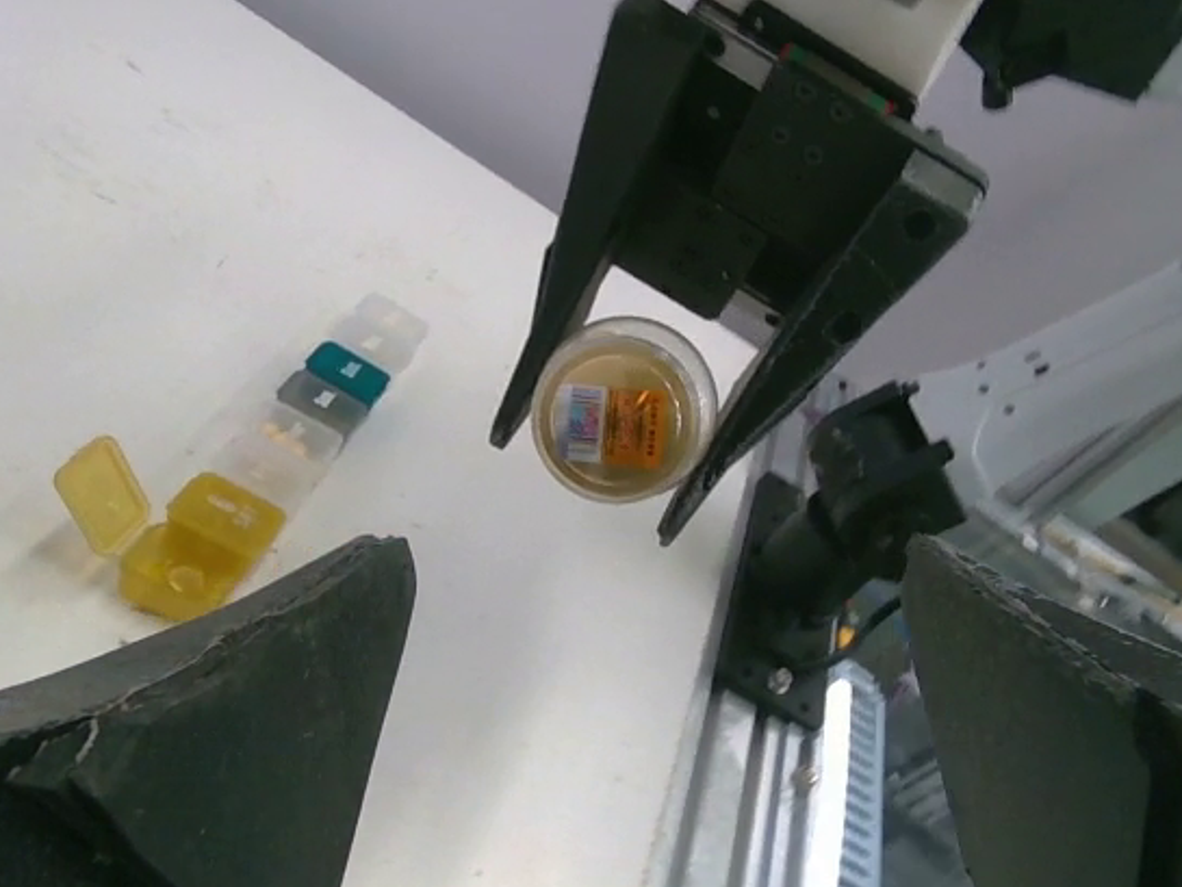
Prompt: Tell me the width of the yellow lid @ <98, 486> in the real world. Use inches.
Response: Probably around 1.0 inches.

